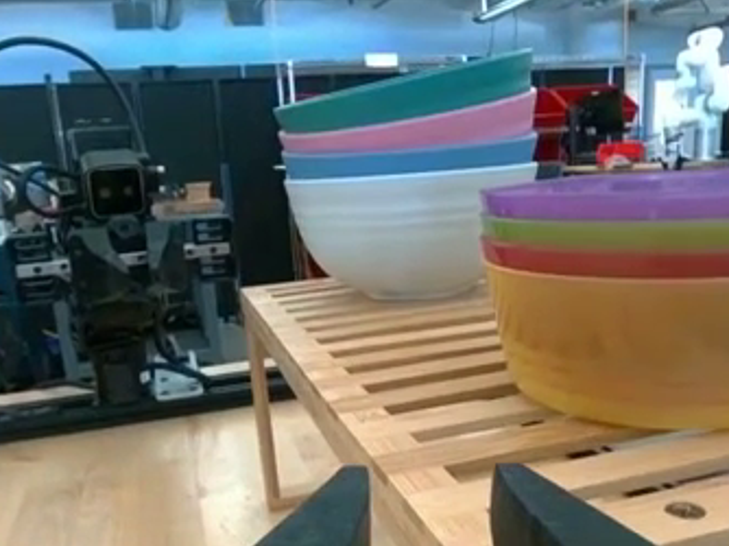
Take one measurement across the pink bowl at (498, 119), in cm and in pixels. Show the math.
Physical span: about 12.8 cm
Edge pixels: (291, 152), (532, 112)
Apparent span = sqrt((532 - 291)^2 + (152 - 112)^2) = 244 px
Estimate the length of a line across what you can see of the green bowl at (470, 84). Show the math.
Physical span: about 13.1 cm
Edge pixels: (280, 124), (530, 71)
Apparent span = sqrt((530 - 280)^2 + (124 - 71)^2) = 256 px
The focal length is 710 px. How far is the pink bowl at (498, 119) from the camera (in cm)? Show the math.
Depth = focal length * physical span / apparent span = 710 * 12.8 / 244 = 37.2 cm
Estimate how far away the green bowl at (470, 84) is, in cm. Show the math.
Depth = focal length * physical span / apparent span = 710 * 13.1 / 256 = 36.3 cm
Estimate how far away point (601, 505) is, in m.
0.168
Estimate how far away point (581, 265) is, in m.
0.198
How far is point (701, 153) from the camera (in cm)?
328.9
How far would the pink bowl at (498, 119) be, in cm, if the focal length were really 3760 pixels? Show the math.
Depth = focal length * physical span / apparent span = 3760 * 12.8 / 244 = 197.2 cm
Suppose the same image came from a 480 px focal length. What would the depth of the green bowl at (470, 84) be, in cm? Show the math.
Depth = focal length * physical span / apparent span = 480 * 13.1 / 256 = 24.6 cm
